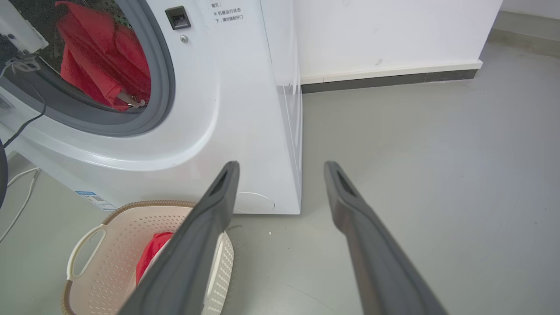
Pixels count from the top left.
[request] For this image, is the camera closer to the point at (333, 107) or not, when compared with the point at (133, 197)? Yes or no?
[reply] No
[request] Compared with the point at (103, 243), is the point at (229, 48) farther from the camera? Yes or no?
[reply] No
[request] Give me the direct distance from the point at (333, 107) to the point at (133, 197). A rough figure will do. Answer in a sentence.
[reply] In the real scene, the point at (333, 107) and the point at (133, 197) are separated by 74 centimeters, point to point.
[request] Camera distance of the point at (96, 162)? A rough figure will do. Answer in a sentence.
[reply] The picture puts the point at (96, 162) at a depth of 45 centimeters.
